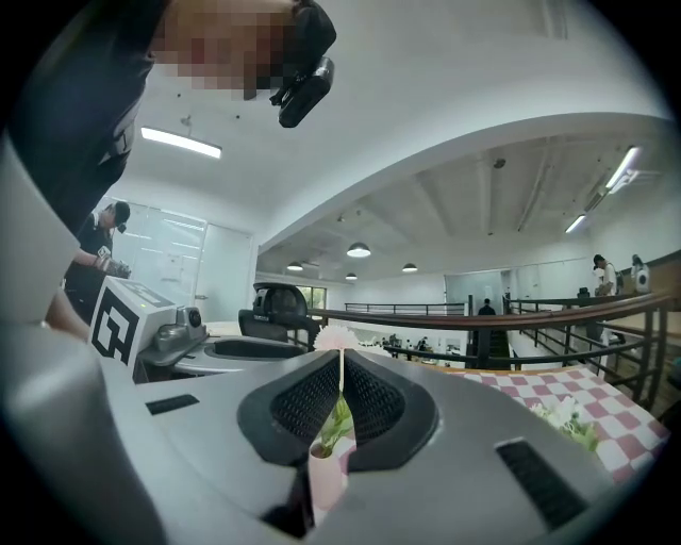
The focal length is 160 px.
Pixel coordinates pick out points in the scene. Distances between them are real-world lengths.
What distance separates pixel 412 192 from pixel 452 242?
3490 millimetres

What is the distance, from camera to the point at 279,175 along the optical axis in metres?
3.067

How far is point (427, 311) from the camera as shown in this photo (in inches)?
234.55

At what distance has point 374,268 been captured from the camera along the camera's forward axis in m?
7.638

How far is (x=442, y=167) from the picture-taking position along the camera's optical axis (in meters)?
2.594

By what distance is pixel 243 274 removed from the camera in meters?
2.879

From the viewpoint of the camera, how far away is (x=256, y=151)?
2.419 m

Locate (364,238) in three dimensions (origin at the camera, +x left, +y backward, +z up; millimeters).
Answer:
(-828, -5971, 1196)

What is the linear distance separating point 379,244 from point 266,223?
14.544 ft

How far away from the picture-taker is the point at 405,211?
4.225 meters

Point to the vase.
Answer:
[328,469]

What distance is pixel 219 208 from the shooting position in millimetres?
2660

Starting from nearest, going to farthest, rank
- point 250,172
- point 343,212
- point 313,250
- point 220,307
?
point 220,307, point 250,172, point 343,212, point 313,250

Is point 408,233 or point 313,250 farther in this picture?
point 313,250

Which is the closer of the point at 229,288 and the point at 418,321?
the point at 418,321

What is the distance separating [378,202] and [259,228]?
294.2cm

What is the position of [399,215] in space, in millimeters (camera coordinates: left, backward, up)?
(-1681, -4458, 1624)

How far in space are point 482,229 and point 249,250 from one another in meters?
7.012
